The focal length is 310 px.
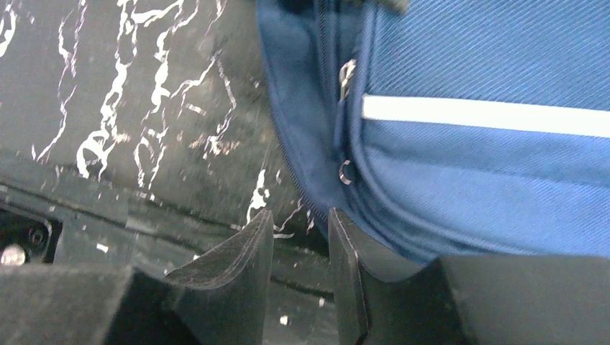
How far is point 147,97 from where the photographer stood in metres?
0.231

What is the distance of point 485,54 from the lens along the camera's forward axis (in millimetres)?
121

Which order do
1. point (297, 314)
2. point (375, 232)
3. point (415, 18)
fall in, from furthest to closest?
point (297, 314), point (375, 232), point (415, 18)

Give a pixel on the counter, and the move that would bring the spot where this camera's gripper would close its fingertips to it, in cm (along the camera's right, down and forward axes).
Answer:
(129, 144), offset (-12.4, -4.1, 8.4)

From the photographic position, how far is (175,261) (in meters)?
0.232

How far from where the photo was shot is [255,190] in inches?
8.69

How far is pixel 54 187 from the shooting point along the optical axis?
0.798ft

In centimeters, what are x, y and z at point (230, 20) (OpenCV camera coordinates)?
(-5.4, -11.2, 22.3)

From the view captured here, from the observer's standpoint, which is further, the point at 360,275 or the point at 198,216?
the point at 198,216

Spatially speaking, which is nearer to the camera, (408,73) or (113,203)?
(408,73)

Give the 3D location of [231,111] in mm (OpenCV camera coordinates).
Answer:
(-53, -46, 223)

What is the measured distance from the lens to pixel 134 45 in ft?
0.762

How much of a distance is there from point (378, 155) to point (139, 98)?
18.7cm

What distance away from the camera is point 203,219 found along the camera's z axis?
22.7cm

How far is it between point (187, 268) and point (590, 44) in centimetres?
16.2

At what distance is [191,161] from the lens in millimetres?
227

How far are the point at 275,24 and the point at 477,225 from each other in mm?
155
